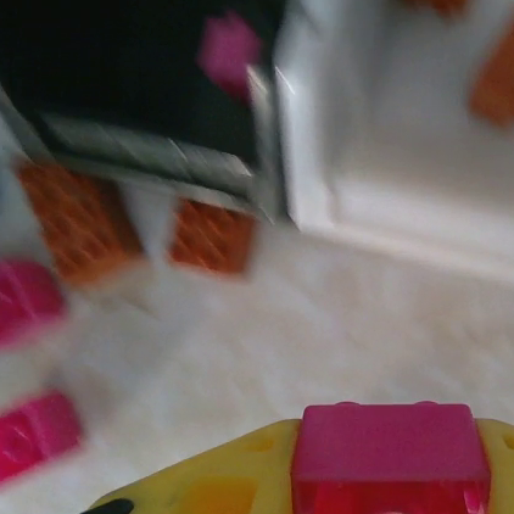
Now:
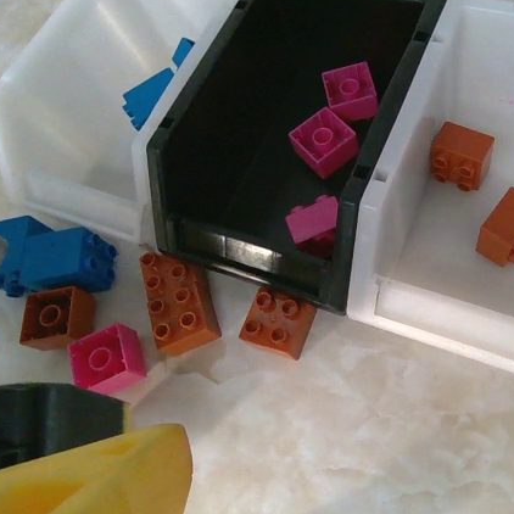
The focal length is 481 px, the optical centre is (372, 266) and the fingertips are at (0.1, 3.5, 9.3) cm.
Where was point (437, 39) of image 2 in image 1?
out of view
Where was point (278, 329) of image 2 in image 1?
[212, 247]
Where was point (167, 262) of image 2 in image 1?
[50, 172]
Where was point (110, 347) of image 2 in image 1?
[5, 289]
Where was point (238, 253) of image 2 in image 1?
[131, 154]
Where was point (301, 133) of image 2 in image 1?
out of view
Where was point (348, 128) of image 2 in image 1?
out of view
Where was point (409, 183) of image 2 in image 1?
[360, 18]
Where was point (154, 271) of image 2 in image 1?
[37, 184]
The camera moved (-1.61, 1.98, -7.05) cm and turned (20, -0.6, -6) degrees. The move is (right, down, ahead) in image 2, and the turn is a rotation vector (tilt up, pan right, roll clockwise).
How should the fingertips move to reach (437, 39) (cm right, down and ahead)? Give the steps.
Match in image 1: out of view, so can't triangulate
Estimated depth ~ 25.3 cm
Right of the camera ~ 3.4 cm
Down from the camera ~ -12.1 cm
Offset = (right, down, depth) - fingertips = (3.4, -12.1, 25.3) - (0.1, 3.5, 9.3) = (3.3, -15.6, 16.0) cm
Between the fingers? no
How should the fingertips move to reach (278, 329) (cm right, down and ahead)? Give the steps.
Match in image 1: (212, 247)
Lens distortion: small
With the camera's turn undone = (212, 247) rotated by (-20, 0.6, 6) degrees = (205, 402)
Disparity in x = 205 - 278 = -73 px
Pixels from centre = 205 - 372 = -167 px
Depth = (focal length * move right - pixels from centre * move ahead) / disparity = (481 * (-1.61) - (-167) * (-7.05)) / (-73) = (-774.41 - 1177.35) / (-73) = -1951.76 / (-73) = 26.7 cm
Right of the camera = (x - centre x) * depth / focal length = (278 - 372) * 26.7 / 481 = -5.2 cm
Down from the camera = (y - centre y) * depth / focal length = (329 - 266) * 26.7 / 481 = 3.5 cm
Offset = (right, down, depth) - fingertips = (-5.2, 3.5, 26.7) - (0.1, 3.5, 9.3) = (-5.3, 0.0, 17.4) cm
Between the fingers? no
